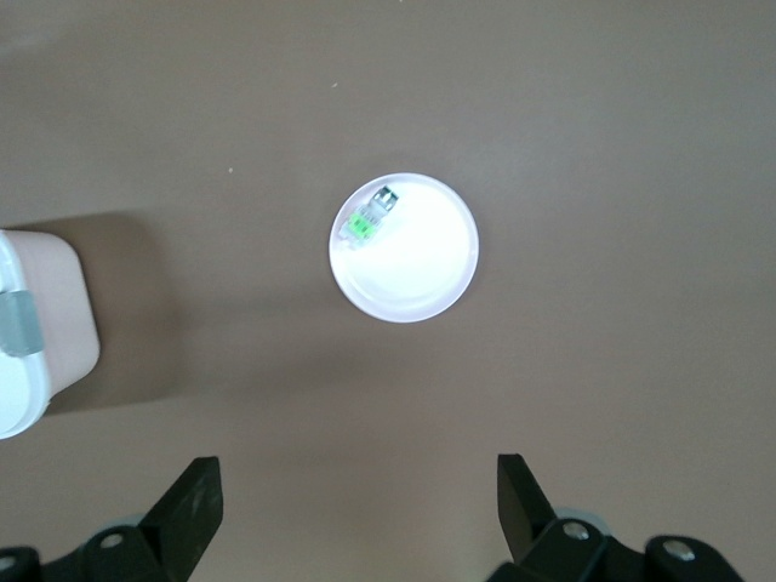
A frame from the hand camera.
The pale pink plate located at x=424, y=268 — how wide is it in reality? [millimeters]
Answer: Approximately 188 mm.
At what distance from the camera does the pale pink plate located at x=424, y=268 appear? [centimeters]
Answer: Approximately 60.1 cm.
